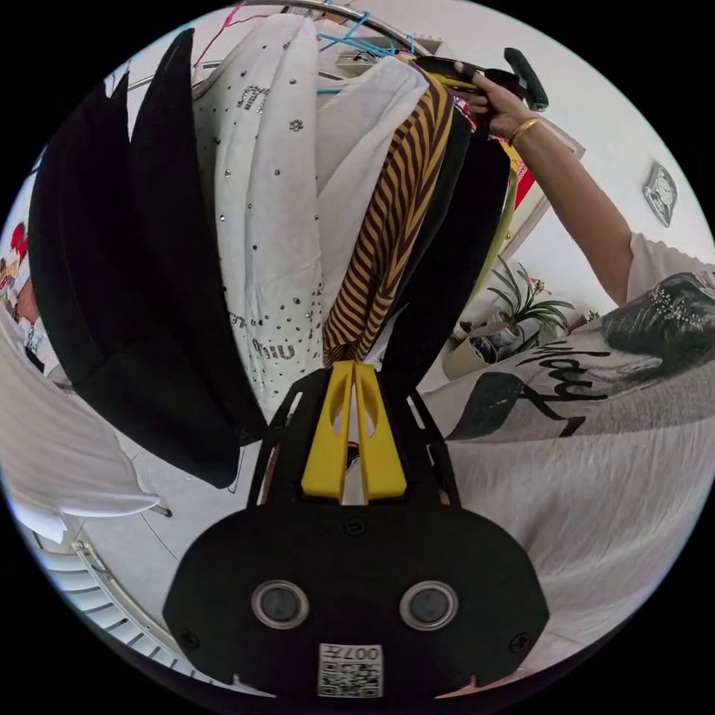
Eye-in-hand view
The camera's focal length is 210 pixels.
Prompt: Estimate the distance from the camera to the spot at pixel (269,199).
Options: 11.3 centimetres | 2.8 centimetres | 22.8 centimetres | 5.6 centimetres
Response: 5.6 centimetres

Prompt: So how far away from us is the spot at pixel (275,245) in this picture?
Options: 7.0 centimetres | 37.9 centimetres | 12.3 centimetres | 21.6 centimetres
Response: 7.0 centimetres

Prompt: Could you tell me how far apart the spot at pixel (275,245) and the spot at pixel (269,199) really are? [cm]
Response: 1.8 centimetres

